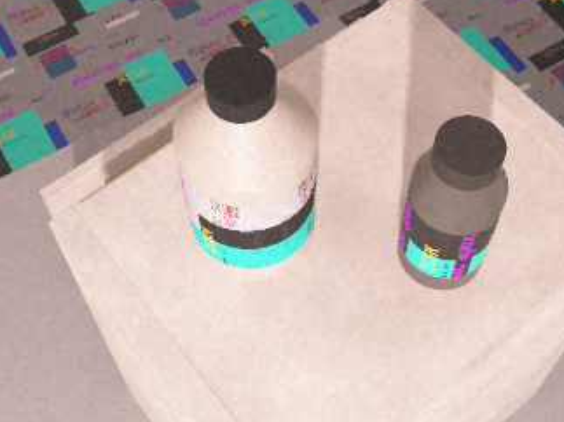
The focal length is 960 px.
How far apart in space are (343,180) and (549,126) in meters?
0.118

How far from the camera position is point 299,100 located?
1.390ft

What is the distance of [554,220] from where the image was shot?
1.666 feet

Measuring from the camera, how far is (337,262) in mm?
498

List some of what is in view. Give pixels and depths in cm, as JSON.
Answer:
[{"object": "bottle", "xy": [247, 166], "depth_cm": 40.6}]

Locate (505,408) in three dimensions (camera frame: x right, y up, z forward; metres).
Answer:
(0.157, -0.139, 0.702)

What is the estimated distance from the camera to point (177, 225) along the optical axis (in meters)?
0.509

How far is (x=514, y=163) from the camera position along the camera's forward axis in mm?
524

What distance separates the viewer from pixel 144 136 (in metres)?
0.720

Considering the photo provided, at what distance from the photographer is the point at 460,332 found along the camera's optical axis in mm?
480

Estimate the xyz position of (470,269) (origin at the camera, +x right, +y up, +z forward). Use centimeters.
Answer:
(9.1, -2.8, 47.5)

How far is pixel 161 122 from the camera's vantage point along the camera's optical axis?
72.5cm
